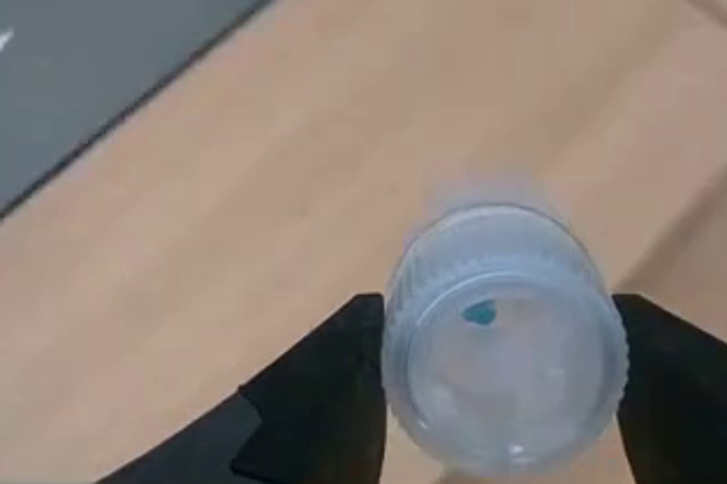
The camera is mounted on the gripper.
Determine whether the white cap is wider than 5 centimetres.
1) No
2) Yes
1
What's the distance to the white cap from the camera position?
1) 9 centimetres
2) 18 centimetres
1
